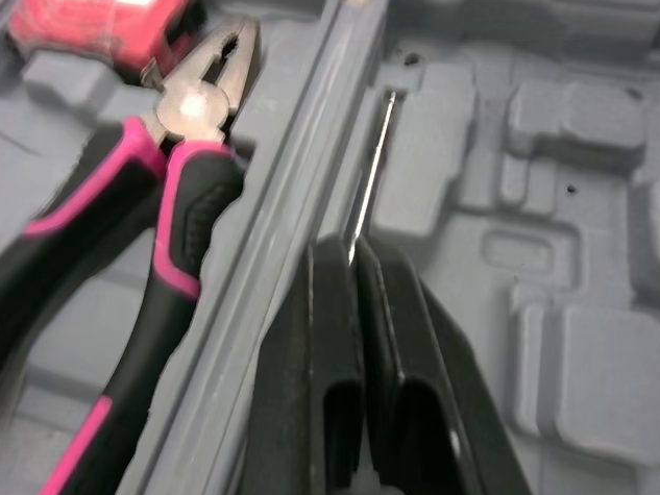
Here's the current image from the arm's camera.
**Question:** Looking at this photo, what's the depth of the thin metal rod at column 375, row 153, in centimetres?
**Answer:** 11.5 centimetres

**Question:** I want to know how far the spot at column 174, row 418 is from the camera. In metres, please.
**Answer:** 0.084 metres

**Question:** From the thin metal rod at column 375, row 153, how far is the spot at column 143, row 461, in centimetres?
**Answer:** 9.1 centimetres

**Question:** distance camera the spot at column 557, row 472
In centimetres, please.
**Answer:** 8.7 centimetres

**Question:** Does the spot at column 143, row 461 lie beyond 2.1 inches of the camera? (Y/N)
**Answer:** Y

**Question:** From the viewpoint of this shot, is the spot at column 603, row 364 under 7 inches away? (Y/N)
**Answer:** Y

